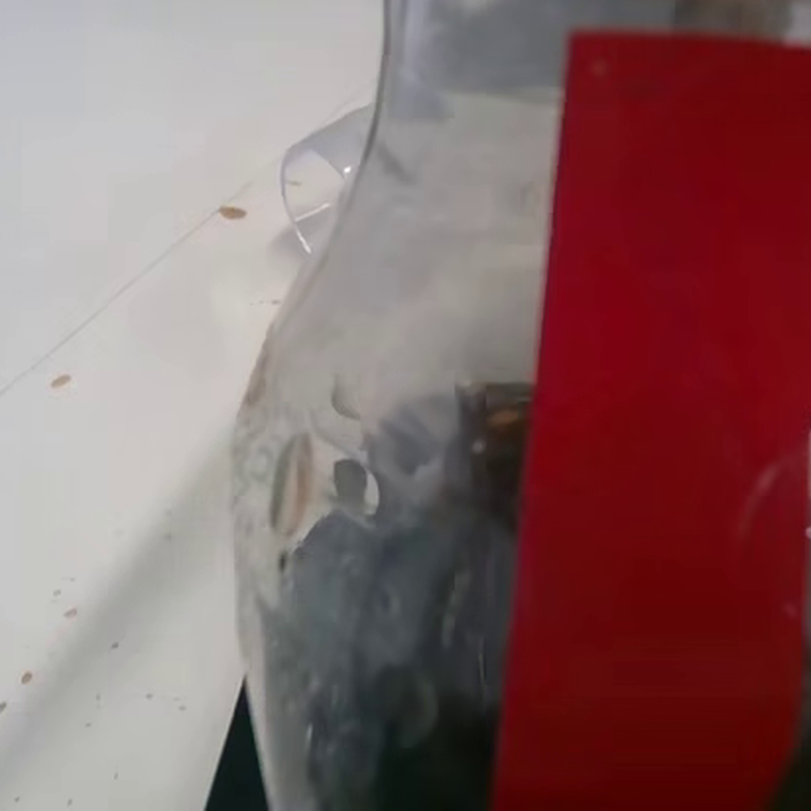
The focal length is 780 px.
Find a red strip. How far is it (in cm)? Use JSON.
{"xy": [719, 156], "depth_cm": 6.0}
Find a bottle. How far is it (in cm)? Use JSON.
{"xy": [628, 500], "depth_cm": 6.3}
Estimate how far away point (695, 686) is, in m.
0.063
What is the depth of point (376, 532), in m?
0.080
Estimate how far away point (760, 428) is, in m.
0.063
